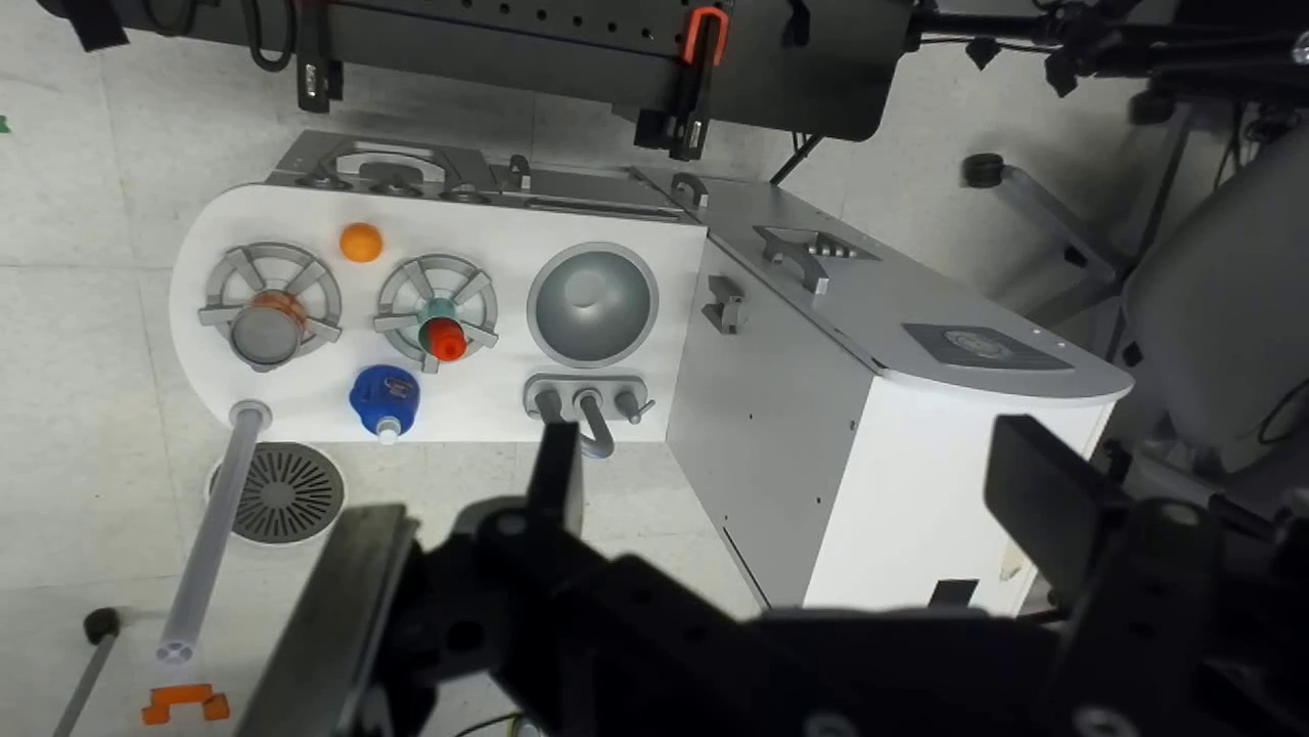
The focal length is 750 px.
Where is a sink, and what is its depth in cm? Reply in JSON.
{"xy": [593, 306], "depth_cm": 92.4}
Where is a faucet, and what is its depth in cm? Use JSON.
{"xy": [595, 423], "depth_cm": 88.8}
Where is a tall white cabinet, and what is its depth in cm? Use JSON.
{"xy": [762, 409], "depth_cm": 75.3}
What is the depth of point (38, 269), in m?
1.146
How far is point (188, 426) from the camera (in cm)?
131.9
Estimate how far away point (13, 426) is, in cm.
124.1
